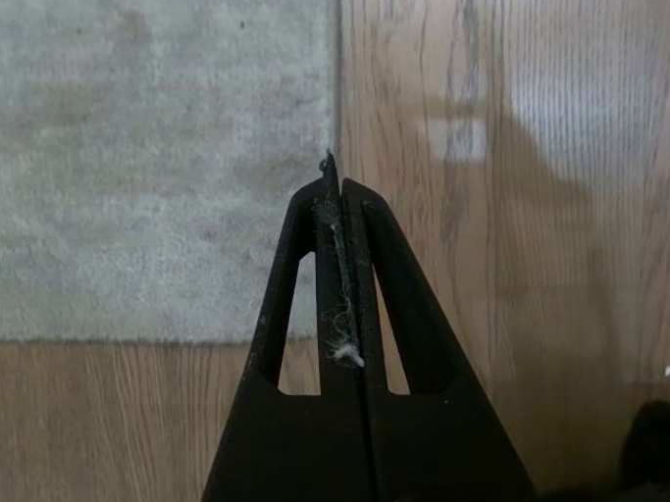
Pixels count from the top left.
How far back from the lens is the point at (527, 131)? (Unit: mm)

564 mm

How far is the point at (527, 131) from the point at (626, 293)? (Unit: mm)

175 mm

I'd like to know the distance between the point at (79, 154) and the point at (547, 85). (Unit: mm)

410 mm

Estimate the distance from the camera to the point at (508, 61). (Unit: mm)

552 mm

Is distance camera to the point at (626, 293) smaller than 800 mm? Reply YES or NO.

YES

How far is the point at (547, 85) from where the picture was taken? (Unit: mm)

557 mm

